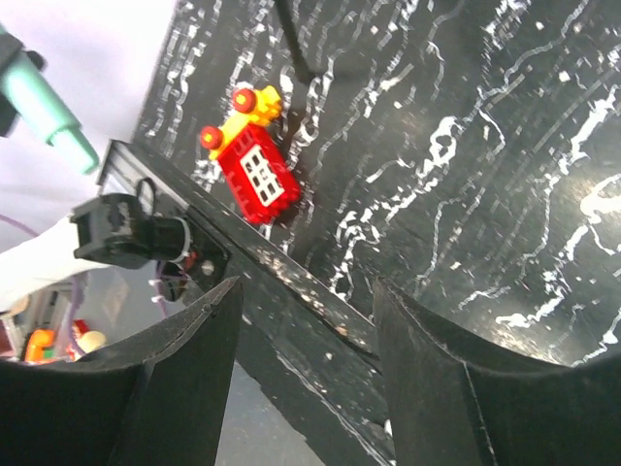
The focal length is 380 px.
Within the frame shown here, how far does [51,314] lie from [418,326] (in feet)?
3.282

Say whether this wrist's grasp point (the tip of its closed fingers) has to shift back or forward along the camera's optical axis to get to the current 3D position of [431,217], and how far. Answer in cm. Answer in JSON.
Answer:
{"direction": "forward", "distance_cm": 19.1}

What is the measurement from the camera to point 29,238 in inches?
27.74

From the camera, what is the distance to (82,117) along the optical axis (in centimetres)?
66.6

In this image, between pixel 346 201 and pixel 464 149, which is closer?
pixel 464 149

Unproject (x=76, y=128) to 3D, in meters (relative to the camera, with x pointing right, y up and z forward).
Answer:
(-0.192, 0.088, 0.307)

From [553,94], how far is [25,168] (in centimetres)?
76.5

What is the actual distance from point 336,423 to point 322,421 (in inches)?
0.67

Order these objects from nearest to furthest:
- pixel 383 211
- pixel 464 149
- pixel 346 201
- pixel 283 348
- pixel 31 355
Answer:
pixel 464 149 → pixel 383 211 → pixel 346 201 → pixel 283 348 → pixel 31 355

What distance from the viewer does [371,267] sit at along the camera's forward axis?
1.227 feet

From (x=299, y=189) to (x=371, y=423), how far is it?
253 millimetres

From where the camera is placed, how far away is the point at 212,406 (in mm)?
106

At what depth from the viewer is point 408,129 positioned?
1.180 feet

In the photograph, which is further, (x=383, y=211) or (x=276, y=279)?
(x=276, y=279)

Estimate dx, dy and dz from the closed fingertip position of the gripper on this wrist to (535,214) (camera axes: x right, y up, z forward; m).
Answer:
(0.174, 0.037, 0.142)

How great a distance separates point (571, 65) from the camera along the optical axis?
28.3cm

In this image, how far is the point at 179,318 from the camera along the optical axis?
0.327 ft

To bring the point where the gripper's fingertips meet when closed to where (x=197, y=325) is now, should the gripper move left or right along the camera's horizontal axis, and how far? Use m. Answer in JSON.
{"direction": "left", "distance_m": 0.027}

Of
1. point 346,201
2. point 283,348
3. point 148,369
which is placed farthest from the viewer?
point 283,348

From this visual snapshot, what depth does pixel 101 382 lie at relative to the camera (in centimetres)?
5.0

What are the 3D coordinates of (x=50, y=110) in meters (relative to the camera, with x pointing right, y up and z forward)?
(-0.205, 0.100, 0.297)

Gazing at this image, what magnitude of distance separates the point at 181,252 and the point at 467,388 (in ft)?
1.684

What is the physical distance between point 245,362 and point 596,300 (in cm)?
36.3

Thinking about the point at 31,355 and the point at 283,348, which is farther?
the point at 31,355

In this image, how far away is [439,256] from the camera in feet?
1.095

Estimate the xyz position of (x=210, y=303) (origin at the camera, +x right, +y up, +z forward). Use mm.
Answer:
(-30, -20, 112)

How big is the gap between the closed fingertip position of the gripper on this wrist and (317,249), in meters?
0.266
